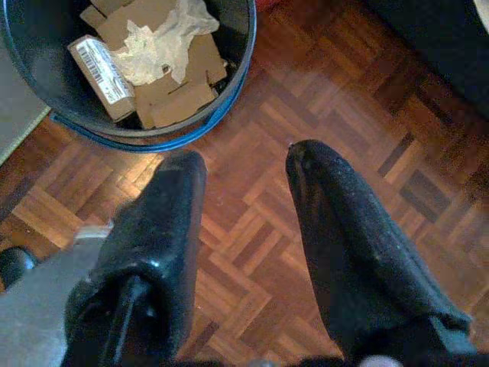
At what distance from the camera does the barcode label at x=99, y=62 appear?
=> 44.1 centimeters
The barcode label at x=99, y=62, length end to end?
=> 9.6 centimeters
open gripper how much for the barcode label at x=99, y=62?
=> 3.3 centimeters
